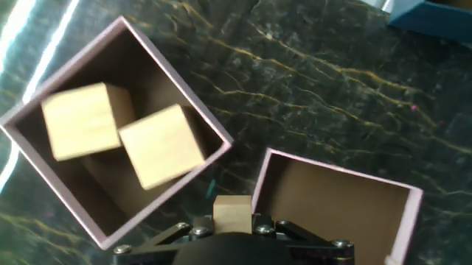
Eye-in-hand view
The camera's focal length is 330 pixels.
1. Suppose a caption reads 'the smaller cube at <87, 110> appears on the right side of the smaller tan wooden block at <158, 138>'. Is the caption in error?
yes
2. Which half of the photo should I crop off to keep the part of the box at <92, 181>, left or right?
right
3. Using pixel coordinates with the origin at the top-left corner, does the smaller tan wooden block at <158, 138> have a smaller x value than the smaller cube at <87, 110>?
no
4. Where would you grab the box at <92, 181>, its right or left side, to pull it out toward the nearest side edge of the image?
left
